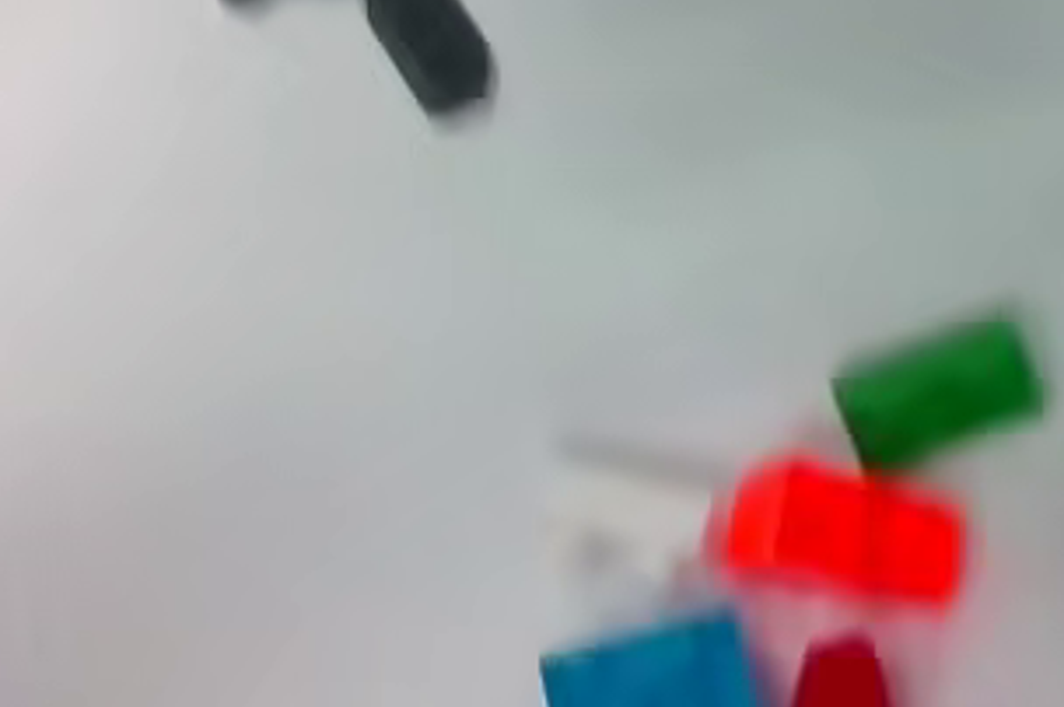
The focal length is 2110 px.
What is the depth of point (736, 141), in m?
0.378
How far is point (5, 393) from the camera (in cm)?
37.7
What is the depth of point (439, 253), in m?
0.377
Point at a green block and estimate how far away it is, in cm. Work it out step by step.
Position in the image: (953, 383)
Edge pixels: (850, 429), (1031, 354)
Apparent span = √((1031 - 850)² + (429 - 354)²) = 196 px
Physical span ≈ 3.1 cm
Depth = focal length × physical span / apparent span = 2110 × 3.1 / 196 = 33.4 cm
